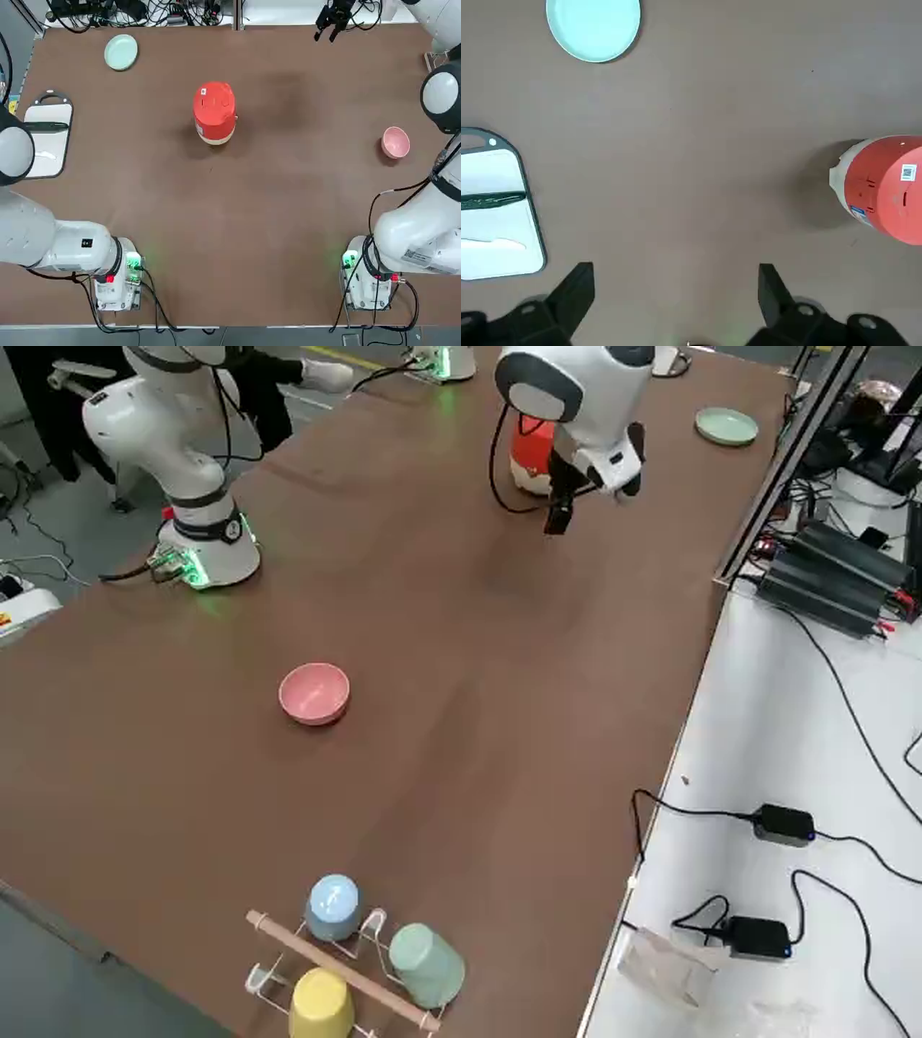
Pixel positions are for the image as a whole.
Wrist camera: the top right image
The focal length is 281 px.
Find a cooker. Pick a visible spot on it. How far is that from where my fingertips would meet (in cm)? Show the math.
Where the fingertips would meet: at (677, 267), depth ≈ 15.6 cm
Cooker: at (885, 189), depth ≈ 43.0 cm
Ahead = object depth − fingertip depth = 43.0 − 15.6 = 27.4 cm
Right of the fingertips ≈ 30.8 cm
Down from the fingertips ≈ -3.2 cm
Straight-line distance = √(ahead² + right² + down²) = √(27.4² + 30.8² + (-3.2)²) = 41.3 cm
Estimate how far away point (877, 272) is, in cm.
64.9
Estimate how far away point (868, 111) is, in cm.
57.7
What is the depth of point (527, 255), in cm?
66.4
